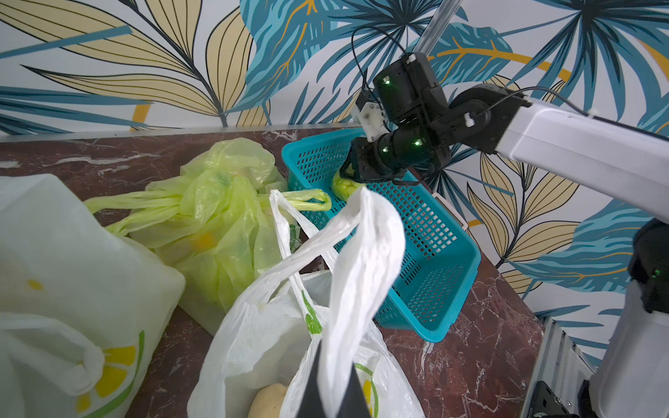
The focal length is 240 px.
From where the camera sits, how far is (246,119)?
561mm

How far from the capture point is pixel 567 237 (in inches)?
23.07

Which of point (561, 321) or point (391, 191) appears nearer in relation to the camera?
point (391, 191)

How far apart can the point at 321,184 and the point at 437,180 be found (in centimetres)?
43.8

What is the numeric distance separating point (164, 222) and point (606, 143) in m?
0.454

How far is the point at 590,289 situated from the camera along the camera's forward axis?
57.9 cm

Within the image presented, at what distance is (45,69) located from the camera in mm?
315

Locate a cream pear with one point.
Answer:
(267, 405)

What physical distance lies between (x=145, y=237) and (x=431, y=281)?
0.460 meters

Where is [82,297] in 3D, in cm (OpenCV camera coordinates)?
(-20.7, 6.8, 19.8)

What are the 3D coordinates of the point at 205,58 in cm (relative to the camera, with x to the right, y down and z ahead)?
(-22.3, -24.4, 41.9)

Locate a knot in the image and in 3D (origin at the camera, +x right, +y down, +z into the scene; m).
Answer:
[180, 204], at (-0.165, -0.004, 0.259)

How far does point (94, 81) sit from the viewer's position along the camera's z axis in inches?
13.91

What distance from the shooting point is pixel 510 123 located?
26.6cm

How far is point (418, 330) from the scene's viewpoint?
0.312m

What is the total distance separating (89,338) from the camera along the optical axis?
0.199 m

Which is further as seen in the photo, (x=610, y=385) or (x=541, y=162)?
(x=610, y=385)

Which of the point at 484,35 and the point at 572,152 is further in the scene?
the point at 484,35

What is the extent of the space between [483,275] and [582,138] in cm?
45.8
